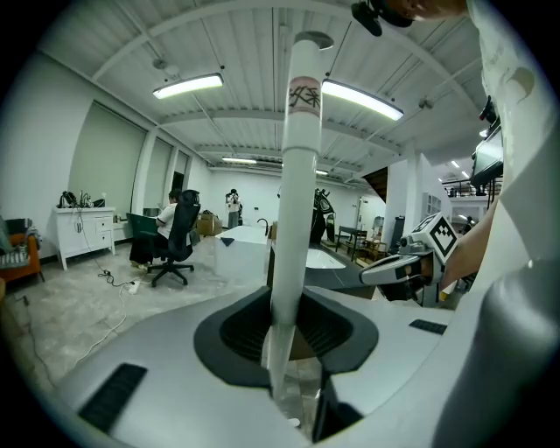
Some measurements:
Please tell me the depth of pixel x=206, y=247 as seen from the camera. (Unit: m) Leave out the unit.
2.79
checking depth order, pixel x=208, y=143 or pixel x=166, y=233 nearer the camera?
pixel x=166, y=233
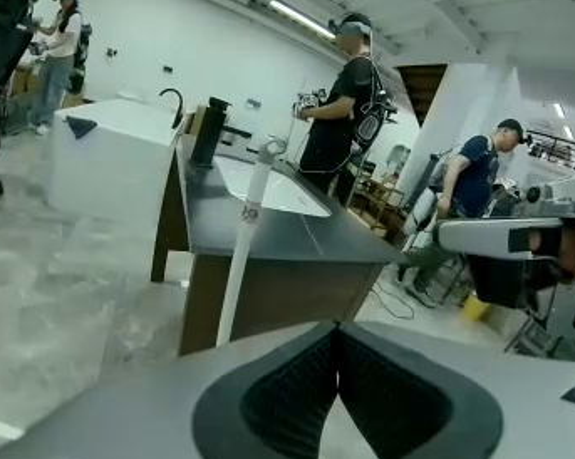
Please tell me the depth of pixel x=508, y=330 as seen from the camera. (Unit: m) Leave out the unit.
1.79
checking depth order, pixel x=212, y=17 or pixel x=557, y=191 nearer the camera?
pixel x=557, y=191
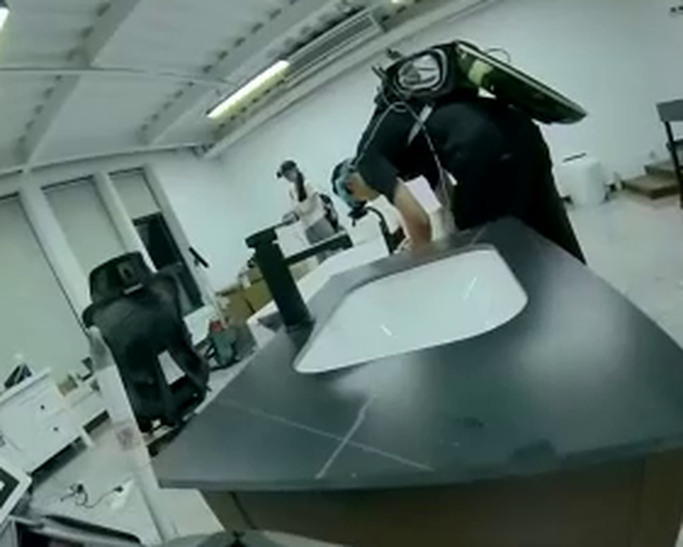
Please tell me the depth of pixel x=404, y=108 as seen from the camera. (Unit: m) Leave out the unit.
1.33
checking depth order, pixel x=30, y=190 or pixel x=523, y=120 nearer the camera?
pixel x=523, y=120
